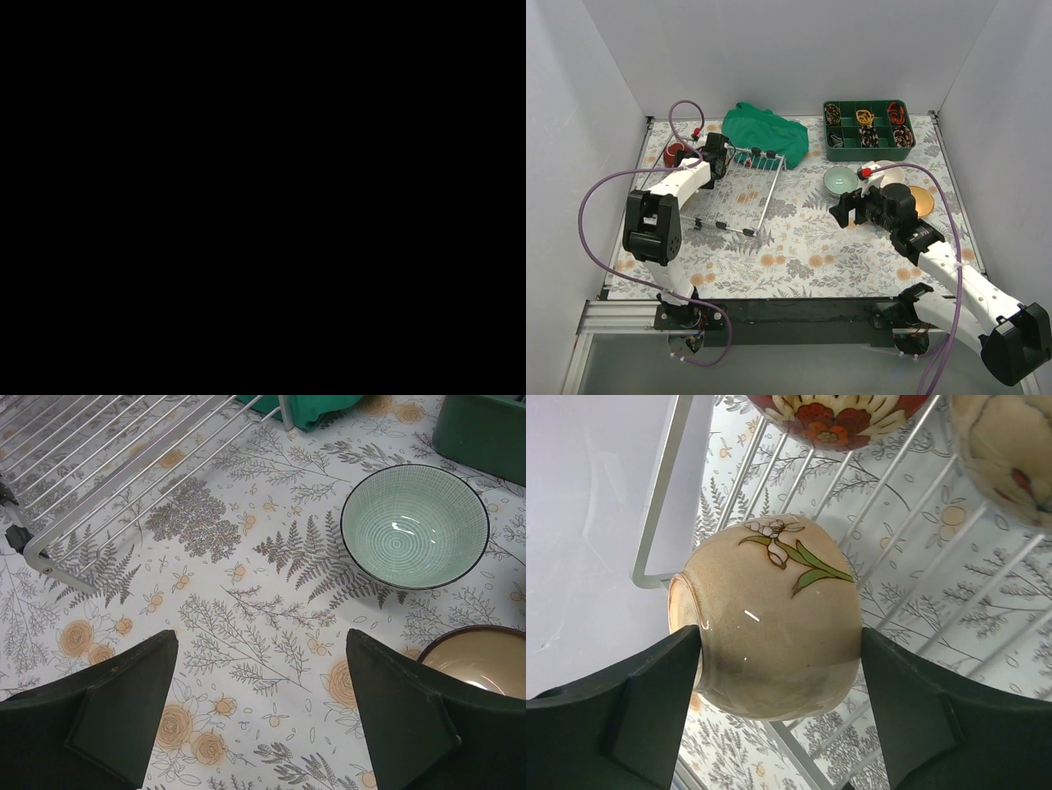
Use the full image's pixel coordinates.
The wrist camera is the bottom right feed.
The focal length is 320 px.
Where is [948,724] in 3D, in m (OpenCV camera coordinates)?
(0.037, 0.029, 0.071)

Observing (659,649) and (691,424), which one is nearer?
(659,649)

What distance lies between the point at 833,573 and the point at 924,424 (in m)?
0.114

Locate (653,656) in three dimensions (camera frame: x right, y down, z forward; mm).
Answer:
(-42, 20, 104)

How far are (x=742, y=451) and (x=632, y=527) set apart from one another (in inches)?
5.62

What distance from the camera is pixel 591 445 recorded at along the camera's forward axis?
275 mm

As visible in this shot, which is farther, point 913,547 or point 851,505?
point 851,505

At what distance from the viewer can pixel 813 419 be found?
141 mm

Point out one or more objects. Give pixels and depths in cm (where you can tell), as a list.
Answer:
- silver wire dish rack [931,567]
- red floral bowl [838,413]: 13.5 cm
- beige bowl [773,593]: 13.4 cm

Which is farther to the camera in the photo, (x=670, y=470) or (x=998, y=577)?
(x=670, y=470)

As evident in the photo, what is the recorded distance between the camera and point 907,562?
0.667 ft

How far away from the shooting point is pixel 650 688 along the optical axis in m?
0.093

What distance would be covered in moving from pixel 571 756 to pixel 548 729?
0.011 metres

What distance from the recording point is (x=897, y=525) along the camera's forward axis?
204 mm

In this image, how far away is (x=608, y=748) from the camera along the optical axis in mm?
71

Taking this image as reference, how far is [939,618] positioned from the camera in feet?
0.647

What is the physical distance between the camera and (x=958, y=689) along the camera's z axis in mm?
78

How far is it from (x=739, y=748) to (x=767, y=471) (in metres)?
0.284
